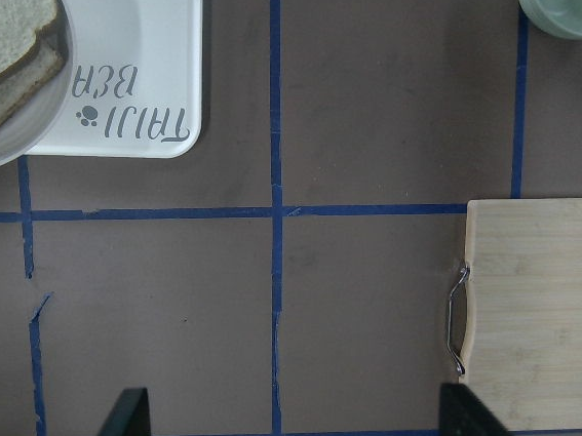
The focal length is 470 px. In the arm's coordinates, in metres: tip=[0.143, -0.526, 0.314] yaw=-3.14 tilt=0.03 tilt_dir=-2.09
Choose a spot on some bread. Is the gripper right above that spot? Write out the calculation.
Bread: pixel (5, 98)
Going straight down, the gripper lands at: (264, 261)
Offset right in the image ≈ -0.192 m
Offset up in the image ≈ 0.141 m
Image right, in the arm's axes = (cos(yaw), sin(yaw)) = (cos(-3.14), sin(-3.14)) = (-1.000, -0.002)
Image up, in the arm's axes = (-sin(yaw), cos(yaw)) = (0.002, -1.000)
Move = offset right * image right + offset up * image up = -0.192 * (-1.000, -0.002) + 0.141 * (0.002, -1.000) = (0.192, -0.141) m
New position = tip + move = (0.143, -0.526) + (0.192, -0.141) = (0.335, -0.667) m
Distance to move = sqrt(0.192^2 + (-0.141)^2) = 0.238 m
Lined up (within 0.02 m)? 0.238 >= 0.02, so no
